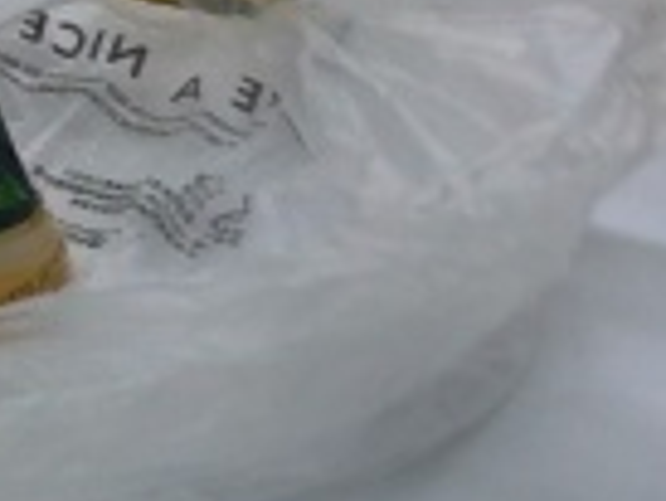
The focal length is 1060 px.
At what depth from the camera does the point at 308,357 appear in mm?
238

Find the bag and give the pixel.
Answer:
(376, 226)

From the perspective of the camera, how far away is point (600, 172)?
0.961 ft

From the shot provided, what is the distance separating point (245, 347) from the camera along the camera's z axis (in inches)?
9.21

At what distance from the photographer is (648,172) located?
0.987 ft

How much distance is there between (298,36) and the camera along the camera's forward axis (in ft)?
1.098

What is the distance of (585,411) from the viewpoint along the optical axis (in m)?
0.236

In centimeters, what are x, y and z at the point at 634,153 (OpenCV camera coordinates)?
(8.0, -2.5, 29.8)

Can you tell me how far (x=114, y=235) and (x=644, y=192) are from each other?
144mm

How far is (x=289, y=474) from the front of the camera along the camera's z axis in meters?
0.227

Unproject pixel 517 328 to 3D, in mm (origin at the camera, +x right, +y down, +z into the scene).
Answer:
(44, 19, 257)

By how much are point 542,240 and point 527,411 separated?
0.055 metres

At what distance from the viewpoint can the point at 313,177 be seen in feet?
0.977
